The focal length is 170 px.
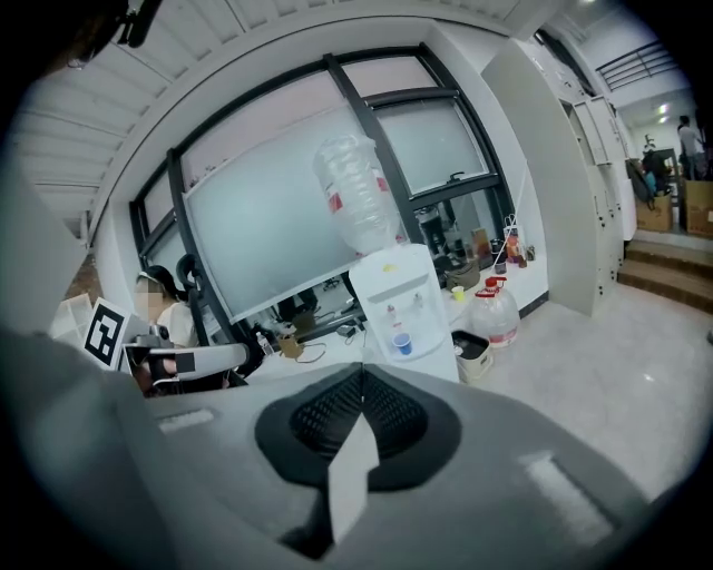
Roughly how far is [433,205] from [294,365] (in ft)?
5.17

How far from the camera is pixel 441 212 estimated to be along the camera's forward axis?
124.4cm

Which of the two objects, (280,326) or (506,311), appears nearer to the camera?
(506,311)

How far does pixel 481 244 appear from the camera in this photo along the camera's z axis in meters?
1.37

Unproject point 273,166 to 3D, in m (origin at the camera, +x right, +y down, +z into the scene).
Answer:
(-0.661, -0.883, 1.058)

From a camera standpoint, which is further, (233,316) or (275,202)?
(233,316)

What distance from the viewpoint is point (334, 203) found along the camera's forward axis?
0.61 m

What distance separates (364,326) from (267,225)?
104.4 cm

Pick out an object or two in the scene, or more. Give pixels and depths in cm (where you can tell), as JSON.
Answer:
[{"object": "water jug", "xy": [497, 318]}, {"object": "cup", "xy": [403, 344], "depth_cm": 62.5}]

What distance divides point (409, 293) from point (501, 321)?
0.58 metres

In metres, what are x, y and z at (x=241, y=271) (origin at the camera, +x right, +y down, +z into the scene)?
(-0.982, -0.090, 1.226)

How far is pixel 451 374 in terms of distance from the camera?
710 millimetres

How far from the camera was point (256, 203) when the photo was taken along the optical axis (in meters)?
1.11

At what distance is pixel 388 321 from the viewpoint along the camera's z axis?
659 millimetres

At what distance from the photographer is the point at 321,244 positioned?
3.960 feet

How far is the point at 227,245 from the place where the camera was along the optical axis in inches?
46.29

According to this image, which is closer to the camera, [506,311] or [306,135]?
[506,311]

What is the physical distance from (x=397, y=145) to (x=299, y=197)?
2.714ft
